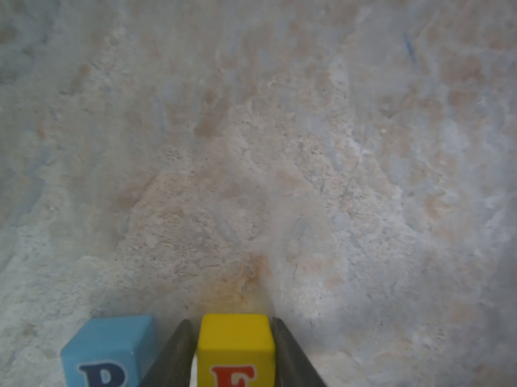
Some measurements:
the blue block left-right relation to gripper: Left
